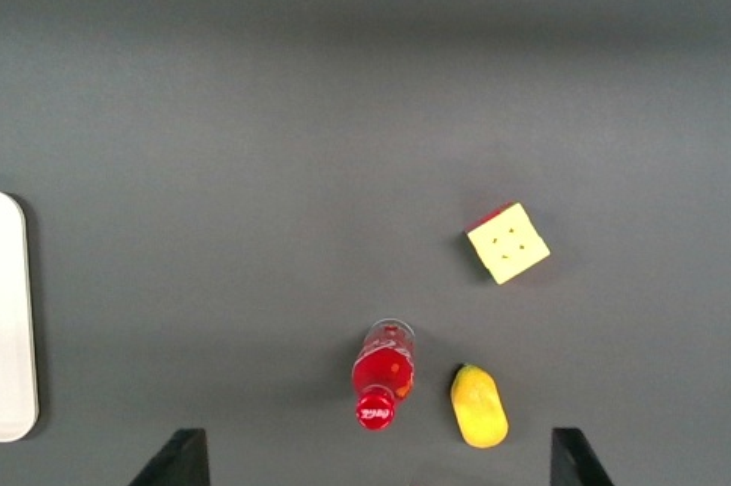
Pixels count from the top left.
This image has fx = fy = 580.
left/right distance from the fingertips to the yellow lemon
7.7 cm to the right
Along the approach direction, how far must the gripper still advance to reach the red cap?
25.6 cm
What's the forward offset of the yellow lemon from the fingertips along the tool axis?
39.0 cm
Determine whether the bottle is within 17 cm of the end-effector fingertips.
no
